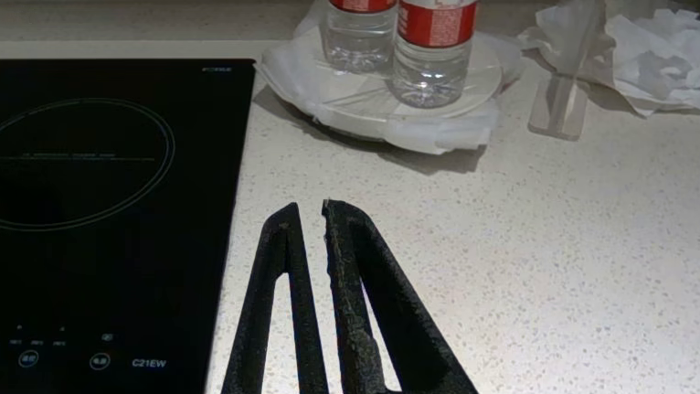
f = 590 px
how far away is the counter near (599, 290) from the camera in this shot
Approx. 43.4 centimeters.
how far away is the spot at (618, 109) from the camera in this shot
Approx. 60.3 centimeters.
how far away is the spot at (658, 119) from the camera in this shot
Approx. 59.4 centimeters.
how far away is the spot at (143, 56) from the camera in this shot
Approx. 63.1 centimeters.
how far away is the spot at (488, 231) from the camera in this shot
Approx. 46.8 centimeters.
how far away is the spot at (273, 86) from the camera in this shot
Approx. 55.4 centimeters.
